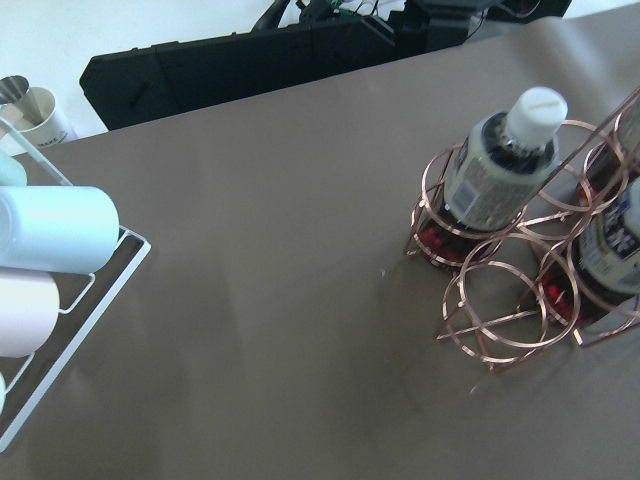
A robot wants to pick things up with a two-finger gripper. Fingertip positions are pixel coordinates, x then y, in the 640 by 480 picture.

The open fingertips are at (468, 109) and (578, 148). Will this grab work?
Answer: Yes

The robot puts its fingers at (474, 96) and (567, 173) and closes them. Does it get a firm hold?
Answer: Yes

